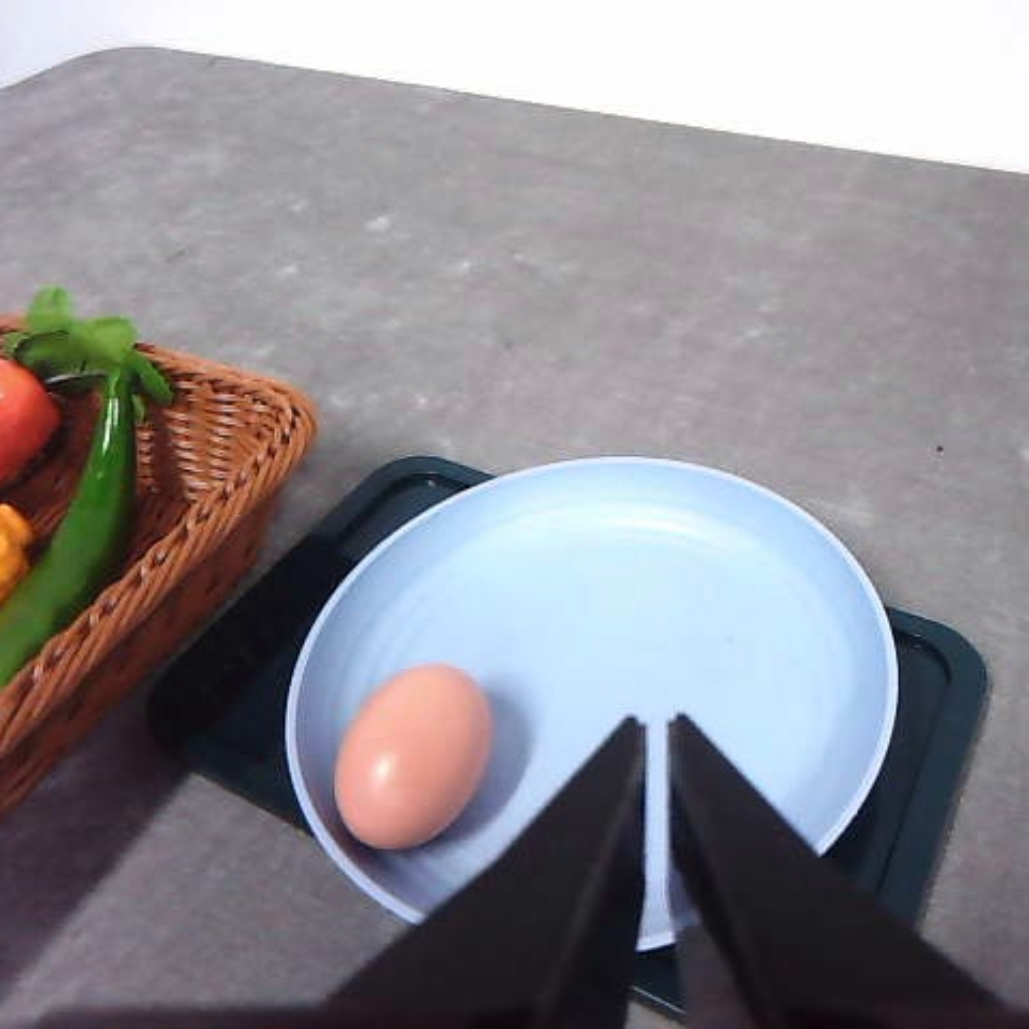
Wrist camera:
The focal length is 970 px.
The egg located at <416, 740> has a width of 4 centimeters.
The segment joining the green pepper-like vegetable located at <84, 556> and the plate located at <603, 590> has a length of 19 centimeters.
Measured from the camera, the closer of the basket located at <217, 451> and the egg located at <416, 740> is the egg.
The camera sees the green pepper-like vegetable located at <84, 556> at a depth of 36 centimeters.
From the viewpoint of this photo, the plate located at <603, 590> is 37 centimeters away.
